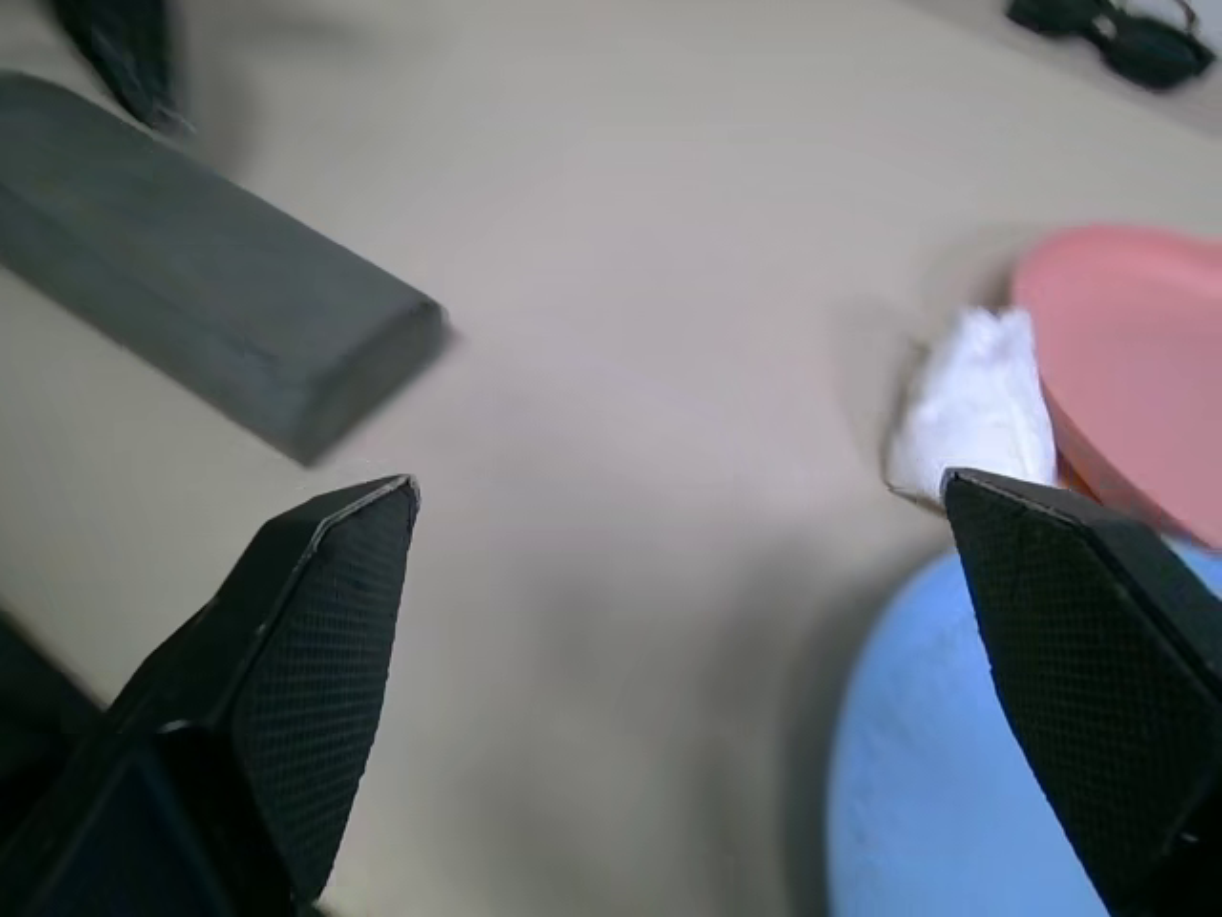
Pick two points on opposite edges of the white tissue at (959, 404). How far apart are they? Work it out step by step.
True size ≈ 4.5 cm
Endpoints: (904, 414), (1040, 391)
Size in pixels = sqrt((1040 - 904)^2 + (414 - 391)^2) = 138 px
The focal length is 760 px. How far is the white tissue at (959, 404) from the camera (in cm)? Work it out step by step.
Depth = focal length * true size / size in pixels = 760 * 4.5 / 138 = 24.8 cm
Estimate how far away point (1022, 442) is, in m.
0.231
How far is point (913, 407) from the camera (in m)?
0.239
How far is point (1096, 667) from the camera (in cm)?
6.9
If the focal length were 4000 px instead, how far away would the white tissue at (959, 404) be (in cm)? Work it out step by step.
Depth = focal length * true size / size in pixels = 4000 * 4.5 / 138 = 130.4 cm
